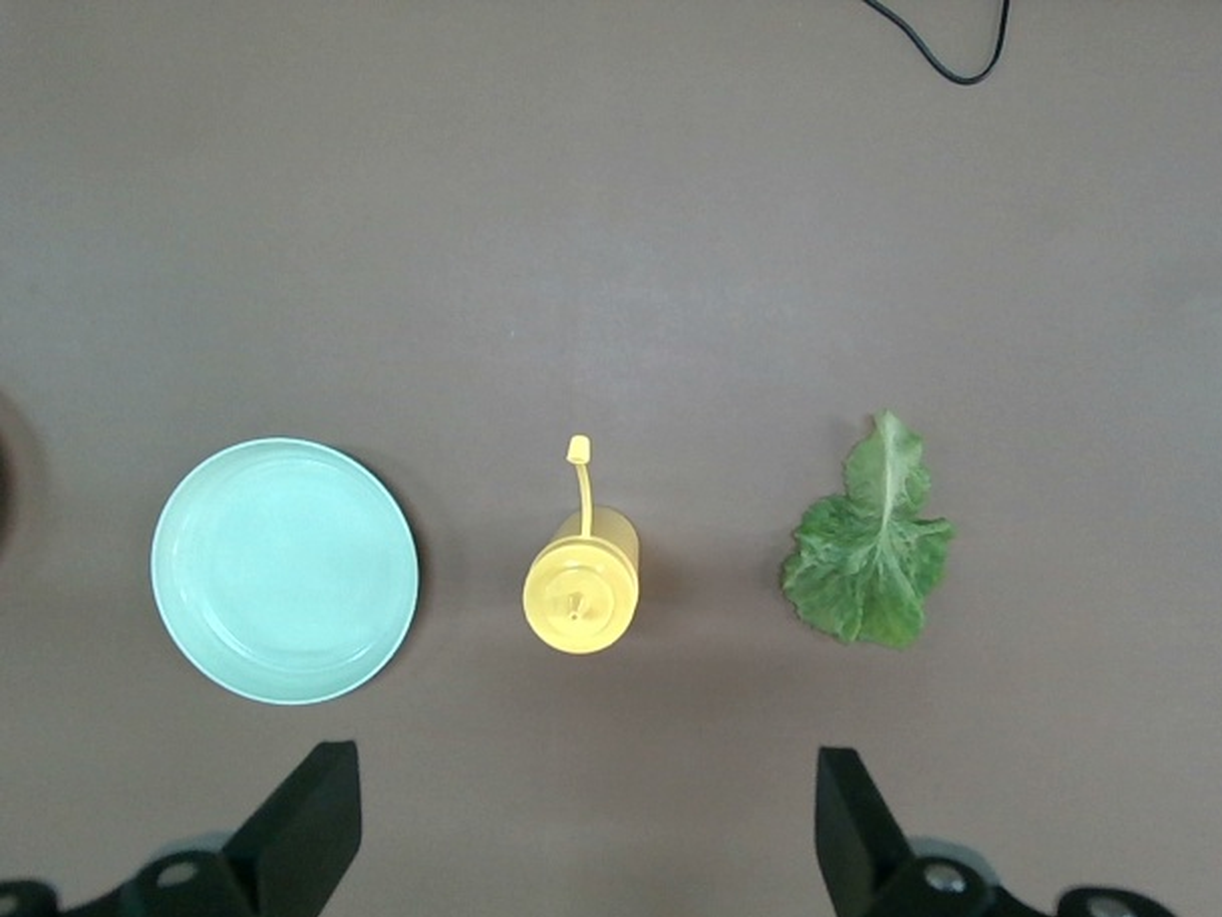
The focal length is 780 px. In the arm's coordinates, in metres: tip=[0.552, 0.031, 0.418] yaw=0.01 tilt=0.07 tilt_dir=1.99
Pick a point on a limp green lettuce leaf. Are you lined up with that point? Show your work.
Limp green lettuce leaf: pixel (863, 570)
Where the gripper would land: (636, 565)
Error right in the image: about 0.162 m
Error up in the image: about -0.027 m
Image right, in the arm's axes = (cos(yaw), sin(yaw)) = (cos(0.01), sin(0.01)) = (1.000, 0.010)
Image up, in the arm's axes = (-sin(yaw), cos(yaw)) = (-0.010, 1.000)
Move = error right * image right + error up * image up = 0.162 * (1.000, 0.010) + (-0.027) * (-0.010, 1.000) = (0.162, -0.025) m
Target = tip + move = (0.552, 0.031) + (0.162, -0.025) = (0.714, 0.006) m
Length of the move = sqrt(0.162^2 + (-0.025)^2) = 0.164 m
Lined up (within 0.02 m)? 0.164 >= 0.02, so no
